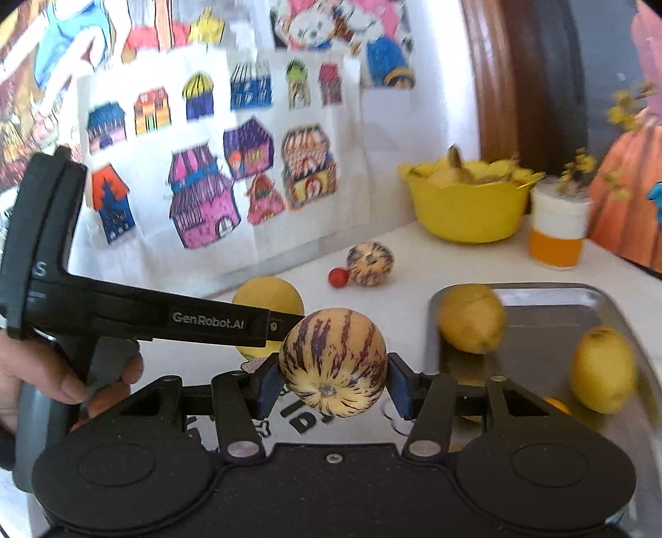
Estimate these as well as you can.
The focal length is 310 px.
### Which is nearer to the camera, would you say: the spot at pixel (x=595, y=290) or the spot at pixel (x=228, y=93)?
spot at pixel (x=595, y=290)

### Compute the depth of the striped fruit located at (x=333, y=362) in camera coordinates. [mm]
116

### How far does the camera sit from the spot at pixel (x=127, y=115) (mm)?
225

### Which sits in front relative to the camera, the spot at pixel (x=317, y=397) or the spot at pixel (x=450, y=87)?
spot at pixel (x=317, y=397)

### how far behind the spot at pixel (x=331, y=405), depth-wise, is the spot at pixel (x=441, y=129) (mm)?
379

